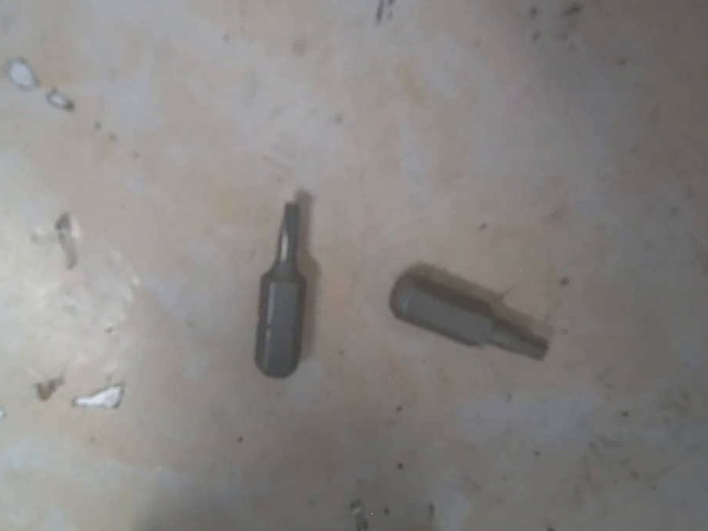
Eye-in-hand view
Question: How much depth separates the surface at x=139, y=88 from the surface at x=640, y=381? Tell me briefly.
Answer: Roughly 2.3 cm farther from the camera.

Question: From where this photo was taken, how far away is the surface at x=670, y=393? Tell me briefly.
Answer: Estimated at 9.6 cm.

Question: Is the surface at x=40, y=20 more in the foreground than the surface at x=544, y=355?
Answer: yes

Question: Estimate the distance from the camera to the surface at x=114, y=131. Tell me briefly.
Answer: 7.3 cm, roughly.

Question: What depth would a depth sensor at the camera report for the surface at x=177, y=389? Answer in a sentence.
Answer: I'd say 8.4 cm.

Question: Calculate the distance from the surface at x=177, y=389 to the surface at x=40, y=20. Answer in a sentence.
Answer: They're about 5.6 cm apart.

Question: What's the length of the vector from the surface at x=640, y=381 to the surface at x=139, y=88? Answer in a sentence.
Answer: It comes to 9.1 cm.

